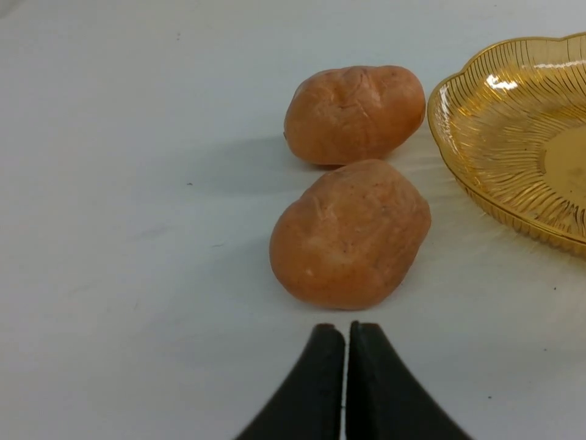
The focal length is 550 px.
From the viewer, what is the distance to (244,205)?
35.3cm

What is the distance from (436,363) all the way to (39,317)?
0.20 metres

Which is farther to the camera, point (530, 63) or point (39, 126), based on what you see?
point (39, 126)

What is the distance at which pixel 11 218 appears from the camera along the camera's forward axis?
366 millimetres

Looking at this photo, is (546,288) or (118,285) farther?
(118,285)

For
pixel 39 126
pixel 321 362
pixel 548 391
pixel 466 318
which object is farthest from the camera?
pixel 39 126

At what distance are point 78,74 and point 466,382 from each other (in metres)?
0.44

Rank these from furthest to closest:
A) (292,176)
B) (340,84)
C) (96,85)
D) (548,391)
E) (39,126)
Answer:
(96,85) → (39,126) → (292,176) → (340,84) → (548,391)

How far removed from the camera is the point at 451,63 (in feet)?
1.56

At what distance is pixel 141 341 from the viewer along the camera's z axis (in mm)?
281

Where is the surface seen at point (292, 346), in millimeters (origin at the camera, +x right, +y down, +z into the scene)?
(0, 61, 268)

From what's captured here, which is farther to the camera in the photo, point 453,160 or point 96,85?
point 96,85

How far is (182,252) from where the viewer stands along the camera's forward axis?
1.070 feet

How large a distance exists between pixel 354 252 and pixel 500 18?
16.33 inches

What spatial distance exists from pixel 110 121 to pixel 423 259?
0.28 metres

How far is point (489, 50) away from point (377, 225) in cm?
20.5

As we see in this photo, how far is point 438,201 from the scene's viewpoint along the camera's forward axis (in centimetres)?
33.4

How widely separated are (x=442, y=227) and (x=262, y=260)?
10.6 centimetres

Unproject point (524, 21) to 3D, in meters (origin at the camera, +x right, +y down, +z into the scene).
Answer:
(0.229, -0.197, 0.535)

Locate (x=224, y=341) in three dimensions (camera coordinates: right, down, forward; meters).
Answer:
(-0.034, 0.060, 0.275)

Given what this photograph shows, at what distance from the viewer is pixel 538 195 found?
0.32 metres

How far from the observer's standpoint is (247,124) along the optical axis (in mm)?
427

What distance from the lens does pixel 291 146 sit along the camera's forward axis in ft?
1.16
